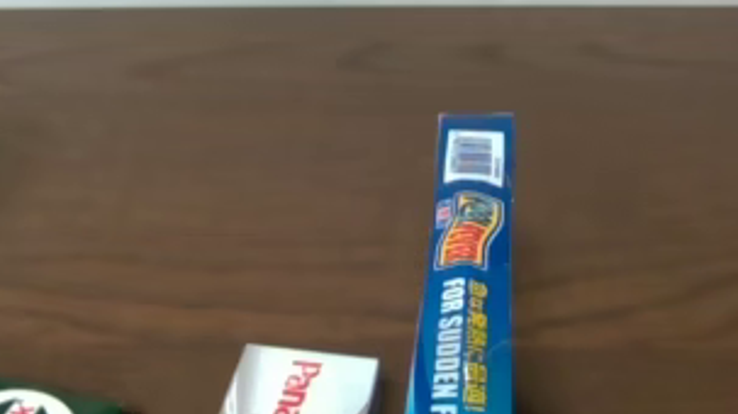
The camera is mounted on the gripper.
Operator: Which of the surface at [685, 1] or the surface at [62, 349] is the shorter distance from the camera?
Robot: The surface at [62, 349]
Operator: Depth estimate for the surface at [717, 354], please.
Robot: About 32.7cm
Operator: Which has the larger depth value, the surface at [244, 98] or the surface at [695, 213]?
Robot: The surface at [244, 98]
Operator: How far do you reckon the surface at [685, 1] is from the surface at [717, 354]?
Robot: About 37.4cm
Operator: Judging from the image, how far is the surface at [695, 213] from the surface at [62, 349]?
Robot: About 30.7cm
